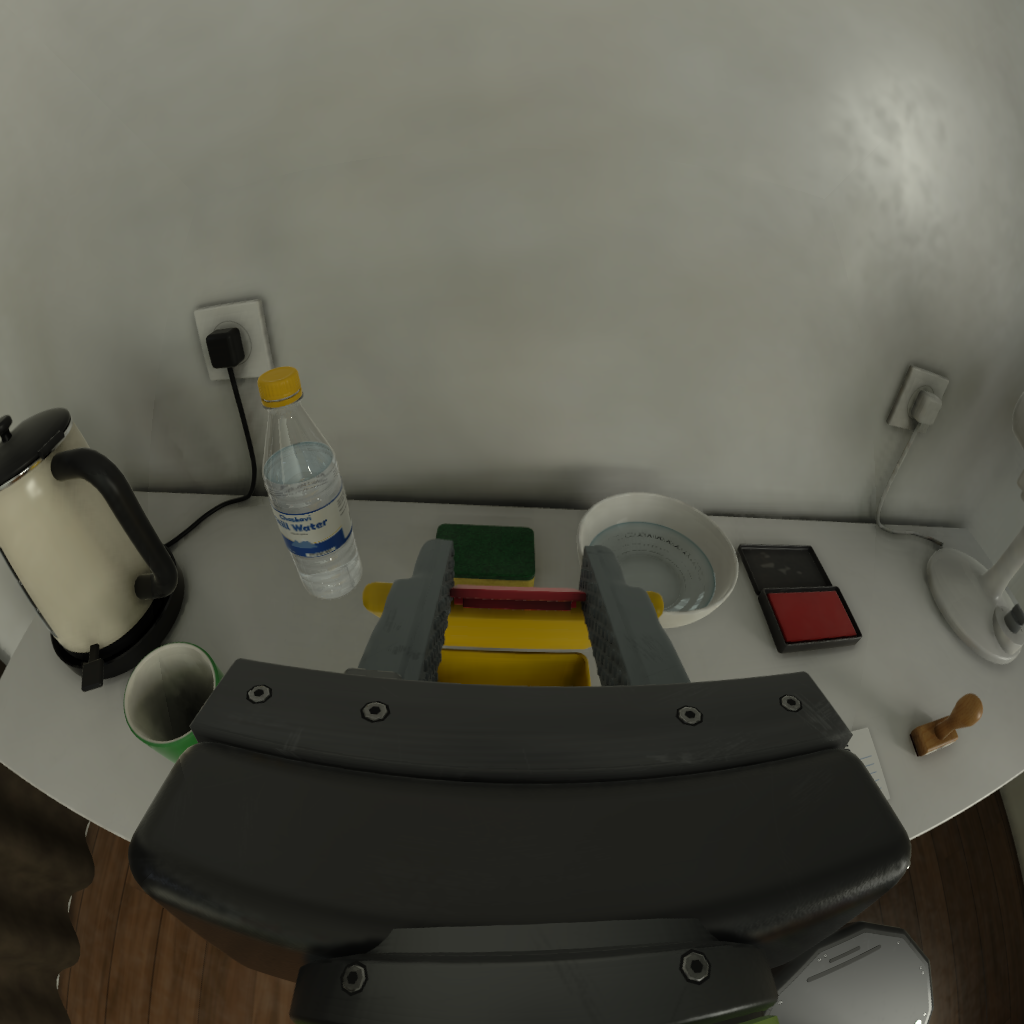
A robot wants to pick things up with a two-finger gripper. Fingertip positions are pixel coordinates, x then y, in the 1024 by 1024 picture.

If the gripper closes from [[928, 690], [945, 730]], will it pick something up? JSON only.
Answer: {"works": false, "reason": "slips"}

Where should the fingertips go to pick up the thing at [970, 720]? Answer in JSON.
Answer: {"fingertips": [[948, 696], [966, 740]]}

